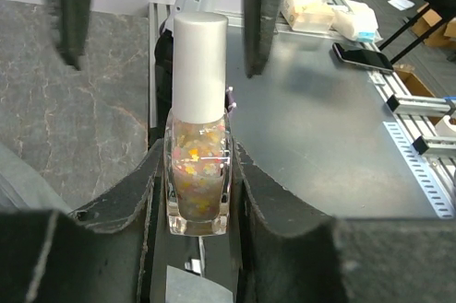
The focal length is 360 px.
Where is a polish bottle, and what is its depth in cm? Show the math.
Position in the image: (198, 140)
Opposite edges: (166, 124), (228, 124)
Size in the image = 228 − 166 = 62 px
Physical size ≈ 2.0 cm
Distance = focal length × physical size / size in the image = 360 × 2.0 / 62 = 11.6 cm
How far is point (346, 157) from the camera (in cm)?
63.4
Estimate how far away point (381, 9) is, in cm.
301.6
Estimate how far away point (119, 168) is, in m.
0.520
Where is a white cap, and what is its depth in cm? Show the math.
Position in the image: (200, 31)
Opposite edges: (172, 67), (224, 68)
Size in the image = √((224 − 172)² + (68 − 67)²) = 52 px
Physical size ≈ 1.5 cm
Distance = focal length × physical size / size in the image = 360 × 1.5 / 52 = 10.4 cm
